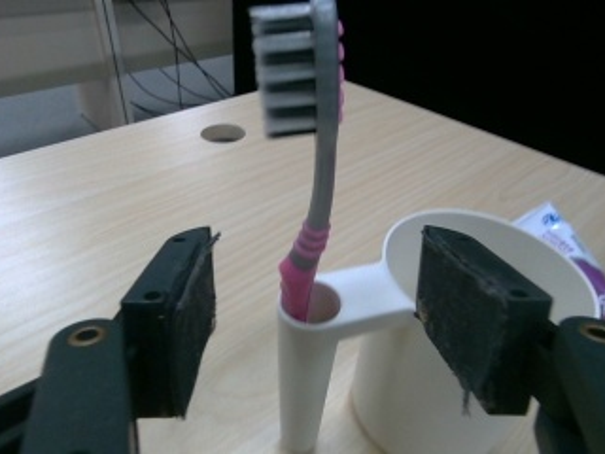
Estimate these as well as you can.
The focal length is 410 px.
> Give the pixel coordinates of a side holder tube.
(307, 369)
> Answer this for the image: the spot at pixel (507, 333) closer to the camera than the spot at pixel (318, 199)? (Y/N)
Y
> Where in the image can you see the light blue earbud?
no light blue earbud visible
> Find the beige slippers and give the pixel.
beige slippers not found
